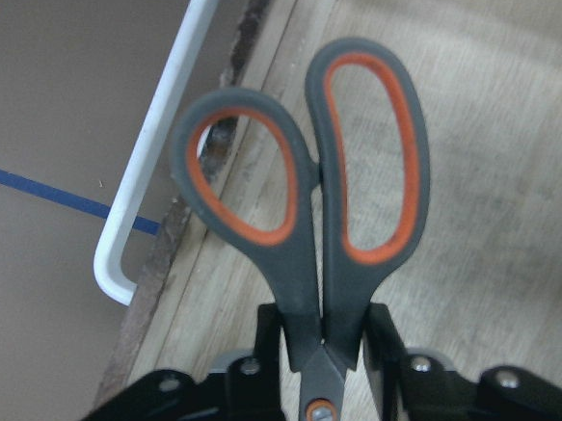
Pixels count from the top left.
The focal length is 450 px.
The surface at x=91, y=210 is farther from the camera than the surface at x=298, y=22 by 136 mm.
The Euclidean distance from the surface at x=295, y=20 to the surface at x=91, y=210 measures 216 mm.
The camera depth at the surface at x=295, y=379 is 222 mm.
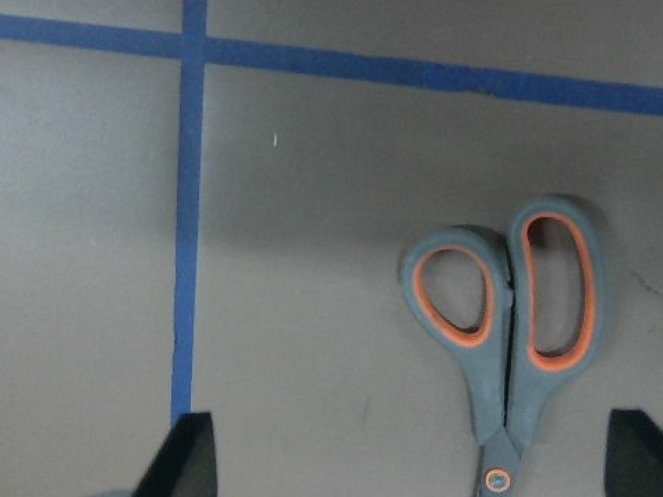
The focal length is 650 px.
The Euclidean distance from the surface at x=269, y=48 to the surface at x=329, y=202 measures 63 mm.
The camera depth at the surface at x=517, y=53 is 233 mm.
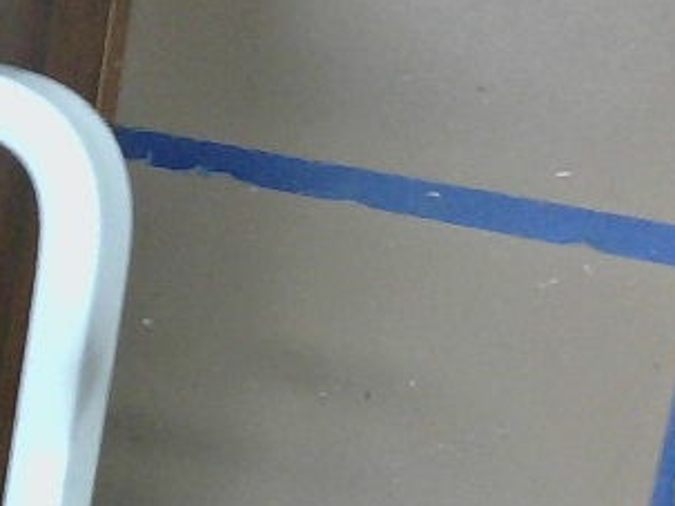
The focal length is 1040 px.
The Euclidean distance from the surface at x=41, y=94 to the surface at x=312, y=388 measures 160 mm.
The camera depth at the surface at x=620, y=377 is 263 mm.
